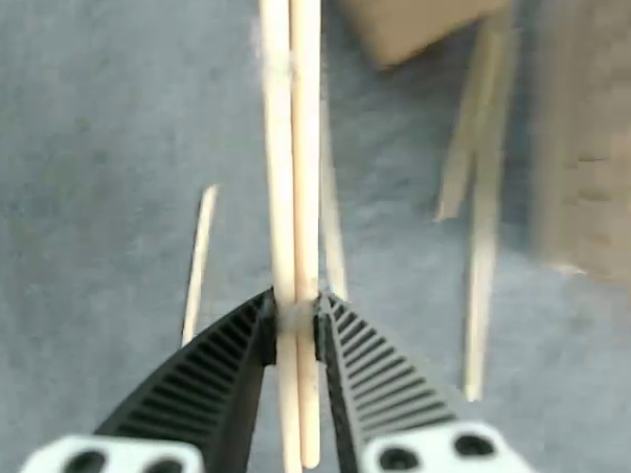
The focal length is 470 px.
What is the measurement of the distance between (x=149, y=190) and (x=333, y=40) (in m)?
0.135

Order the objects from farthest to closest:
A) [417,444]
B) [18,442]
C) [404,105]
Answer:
1. [18,442]
2. [404,105]
3. [417,444]

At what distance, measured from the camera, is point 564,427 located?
0.835 feet

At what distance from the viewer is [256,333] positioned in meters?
0.114

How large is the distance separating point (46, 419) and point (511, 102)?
0.345 m

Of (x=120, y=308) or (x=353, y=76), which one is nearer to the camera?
(x=353, y=76)

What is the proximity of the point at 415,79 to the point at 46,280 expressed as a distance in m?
0.255

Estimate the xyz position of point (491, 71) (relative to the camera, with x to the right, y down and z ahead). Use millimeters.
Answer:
(86, -81, 234)

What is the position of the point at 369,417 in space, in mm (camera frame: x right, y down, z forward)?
(10, 33, 86)

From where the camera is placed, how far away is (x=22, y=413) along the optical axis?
1.048 feet

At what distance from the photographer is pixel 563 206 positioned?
0.239 meters

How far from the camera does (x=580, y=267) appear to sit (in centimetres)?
24.2

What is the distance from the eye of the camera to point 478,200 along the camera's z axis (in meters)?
0.245

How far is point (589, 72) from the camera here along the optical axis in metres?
0.227

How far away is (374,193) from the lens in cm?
25.4

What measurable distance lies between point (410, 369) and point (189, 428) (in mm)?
44

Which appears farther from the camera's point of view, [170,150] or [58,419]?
[58,419]

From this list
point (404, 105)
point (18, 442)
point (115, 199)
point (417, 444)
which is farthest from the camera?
point (18, 442)

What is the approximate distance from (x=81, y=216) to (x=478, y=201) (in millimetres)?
232

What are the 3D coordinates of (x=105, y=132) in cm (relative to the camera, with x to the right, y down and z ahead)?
(-12.4, -6.1, 27.8)

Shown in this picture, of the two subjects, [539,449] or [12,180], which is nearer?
[539,449]

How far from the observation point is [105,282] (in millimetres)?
293

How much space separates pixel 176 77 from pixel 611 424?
0.299m
